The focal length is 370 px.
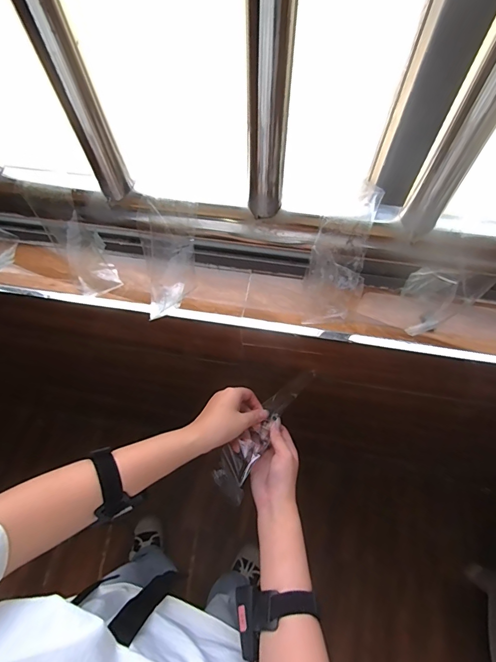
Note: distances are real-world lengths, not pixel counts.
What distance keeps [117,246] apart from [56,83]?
0.857 feet

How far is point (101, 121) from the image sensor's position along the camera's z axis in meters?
0.289

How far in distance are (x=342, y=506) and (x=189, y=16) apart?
1.399 meters

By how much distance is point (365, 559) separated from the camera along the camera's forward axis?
4.177ft

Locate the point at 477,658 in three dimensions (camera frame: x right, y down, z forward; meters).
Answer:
(0.691, 0.983, 1.116)

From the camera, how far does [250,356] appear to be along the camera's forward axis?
1.931ft

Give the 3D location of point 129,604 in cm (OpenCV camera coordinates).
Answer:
(-14.2, 32.9, 44.7)

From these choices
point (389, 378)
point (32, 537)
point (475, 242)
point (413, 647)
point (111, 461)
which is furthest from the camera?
point (413, 647)

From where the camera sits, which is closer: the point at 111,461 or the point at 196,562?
the point at 111,461

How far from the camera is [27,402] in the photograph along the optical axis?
60.03 inches

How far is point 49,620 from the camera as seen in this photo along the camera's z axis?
32.2 centimetres

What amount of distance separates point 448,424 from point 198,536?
0.925 m

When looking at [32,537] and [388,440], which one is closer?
[32,537]

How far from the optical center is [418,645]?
1.153 m

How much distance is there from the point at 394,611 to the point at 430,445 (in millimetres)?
539

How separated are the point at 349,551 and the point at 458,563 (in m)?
0.344

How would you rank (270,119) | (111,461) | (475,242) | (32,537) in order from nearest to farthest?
(270,119) → (475,242) → (32,537) → (111,461)

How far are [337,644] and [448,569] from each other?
439 mm

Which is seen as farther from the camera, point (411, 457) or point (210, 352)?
point (411, 457)

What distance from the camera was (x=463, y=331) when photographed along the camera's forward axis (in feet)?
1.586

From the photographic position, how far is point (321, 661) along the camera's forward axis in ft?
1.182

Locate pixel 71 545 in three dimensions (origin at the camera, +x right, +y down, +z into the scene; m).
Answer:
(-0.627, 0.762, 1.320)

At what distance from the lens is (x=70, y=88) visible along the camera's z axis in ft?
0.849
